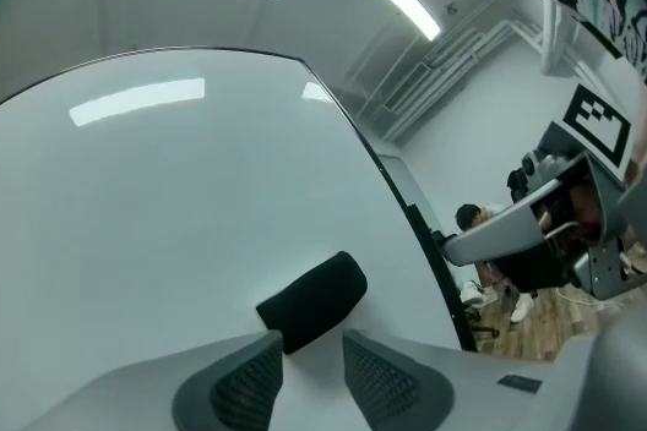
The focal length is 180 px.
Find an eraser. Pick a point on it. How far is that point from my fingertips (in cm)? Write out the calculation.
Where the fingertips would meet: at (327, 323), depth ≈ 11.0 cm
Eraser: at (313, 301), depth ≈ 15.5 cm
Forward = object depth − fingertip depth = 15.5 − 11.0 = 4.5 cm
Right of the fingertips ≈ -0.9 cm
Down from the fingertips ≈ 0.2 cm
Total distance = √(forward² + right² + down²) = √(4.5² + (-0.9)² + 0.2²) = 4.6 cm
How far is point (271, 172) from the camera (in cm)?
23.1
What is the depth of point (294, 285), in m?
0.16
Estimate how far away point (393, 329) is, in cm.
21.8
